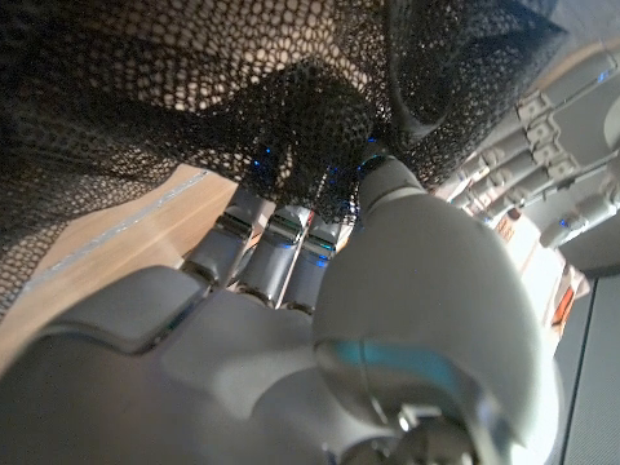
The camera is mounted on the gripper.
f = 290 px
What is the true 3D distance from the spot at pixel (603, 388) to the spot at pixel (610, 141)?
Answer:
roughly 1.65 m
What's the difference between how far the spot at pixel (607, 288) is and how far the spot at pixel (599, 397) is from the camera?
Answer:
roughly 0.39 m
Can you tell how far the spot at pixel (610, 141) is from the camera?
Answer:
roughly 0.25 m
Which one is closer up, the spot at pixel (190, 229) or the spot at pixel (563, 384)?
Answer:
the spot at pixel (190, 229)
